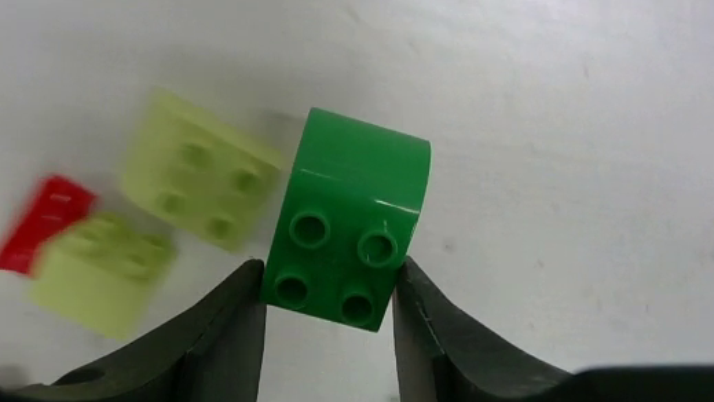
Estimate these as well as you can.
To push the pale yellow brick at pixel [200, 186] closer to the green four-stud brick at pixel [347, 220], which way in the camera image should the gripper shove it, left or right?
=> right
If a robot asked for the item further left, in the camera's view, chose wrongly, which did it take, the green four-stud brick at pixel [347, 220] or the pale yellow brick at pixel [200, 186]?
=> the green four-stud brick
